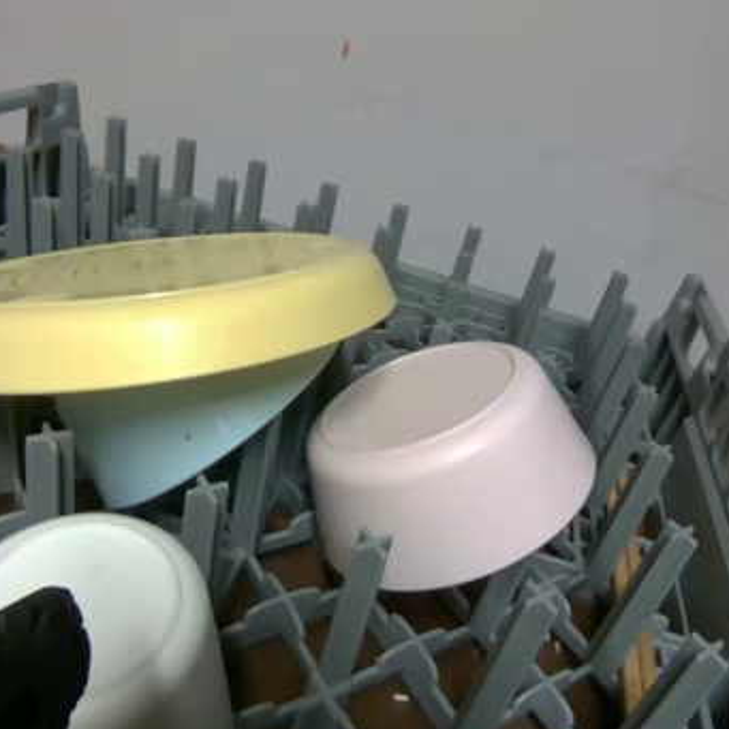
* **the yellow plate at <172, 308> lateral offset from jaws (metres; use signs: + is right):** -0.067
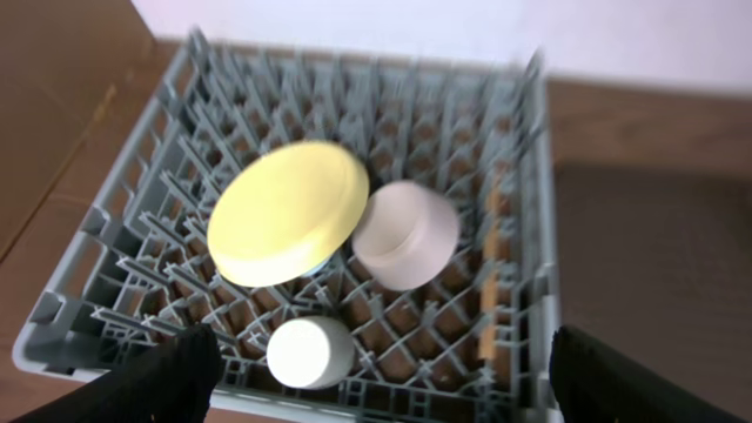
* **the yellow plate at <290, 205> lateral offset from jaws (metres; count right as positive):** -0.087
